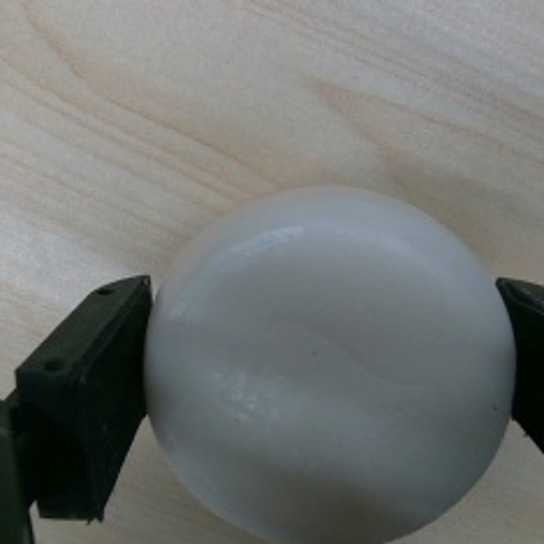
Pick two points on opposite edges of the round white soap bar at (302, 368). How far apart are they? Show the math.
Real size ≈ 6.0 cm
Edge pixels: (146, 368), (512, 368)
Size in the image = 512 − 146 = 366 px
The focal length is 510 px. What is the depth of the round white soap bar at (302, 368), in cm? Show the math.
Distance = focal length × real size / size in the image = 510 × 6.0 / 366 = 8.4 cm
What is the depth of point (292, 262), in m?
0.076
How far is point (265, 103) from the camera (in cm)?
11.2
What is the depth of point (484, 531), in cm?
13.5
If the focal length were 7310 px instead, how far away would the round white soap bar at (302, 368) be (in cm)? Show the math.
Distance = focal length × real size / size in the image = 7310 × 6.0 / 366 = 119.8 cm
